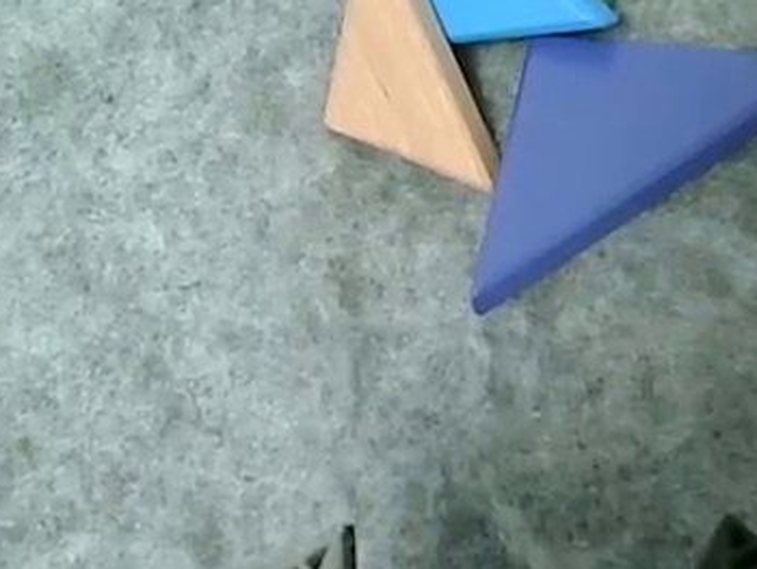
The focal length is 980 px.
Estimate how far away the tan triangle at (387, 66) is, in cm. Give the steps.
True size ≈ 1.9 cm
Opposite edges: (330, 91), (447, 41)
Size in the image = √((447 − 330)² + (91 − 41)²) = 127 px
Distance from the camera = focal length × true size ÷ size in the image = 980 × 1.9 ÷ 127 = 14.7 cm
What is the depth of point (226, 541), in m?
0.14
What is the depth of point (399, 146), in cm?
14.6
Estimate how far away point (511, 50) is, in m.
0.15
